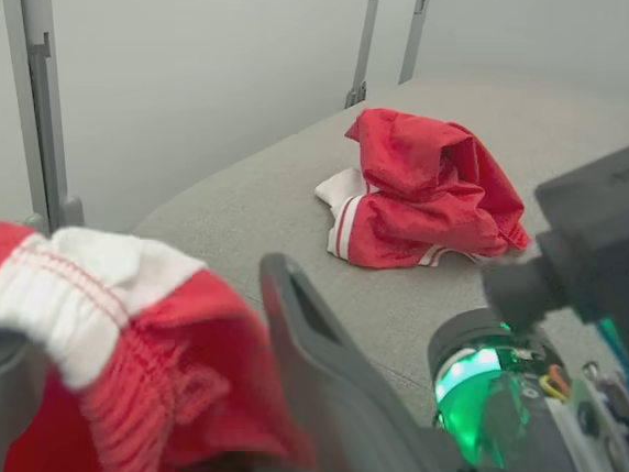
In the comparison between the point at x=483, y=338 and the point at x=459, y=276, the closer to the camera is the point at x=483, y=338.
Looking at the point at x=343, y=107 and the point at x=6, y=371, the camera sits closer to the point at x=6, y=371.
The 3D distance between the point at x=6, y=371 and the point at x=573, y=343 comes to 18.4in.
